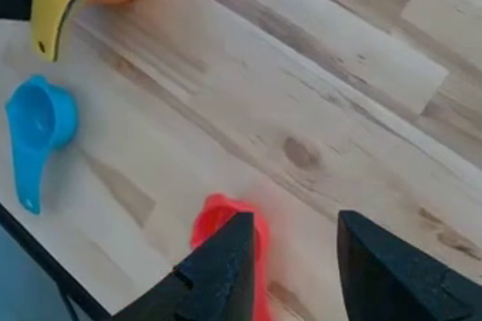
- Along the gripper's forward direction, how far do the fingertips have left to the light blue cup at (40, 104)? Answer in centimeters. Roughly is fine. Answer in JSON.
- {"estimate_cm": 33}
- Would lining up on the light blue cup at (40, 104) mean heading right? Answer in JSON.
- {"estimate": false}
